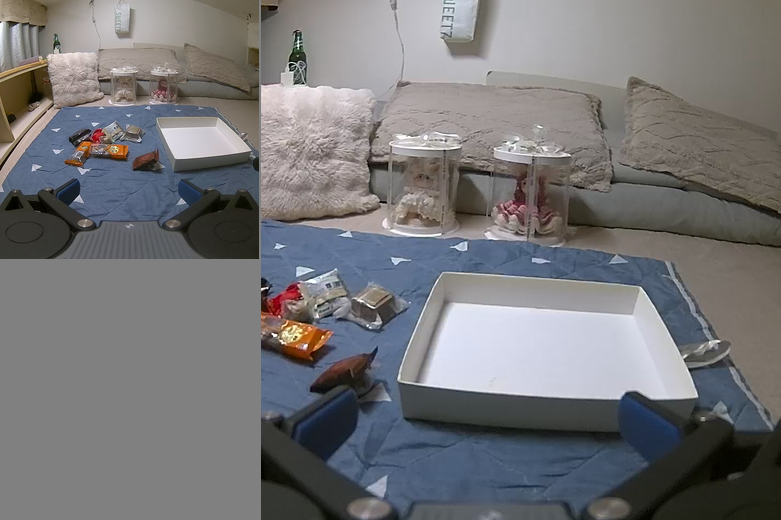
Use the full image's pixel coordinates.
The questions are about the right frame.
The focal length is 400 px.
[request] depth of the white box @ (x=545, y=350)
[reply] Approximately 53.3 cm.
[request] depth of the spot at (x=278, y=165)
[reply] Approximately 84.7 cm.
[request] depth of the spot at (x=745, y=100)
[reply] Approximately 135.1 cm.
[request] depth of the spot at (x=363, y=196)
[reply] Approximately 103.6 cm.
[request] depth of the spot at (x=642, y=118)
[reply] Approximately 123.7 cm.
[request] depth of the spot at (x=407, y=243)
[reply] Approximately 83.4 cm.
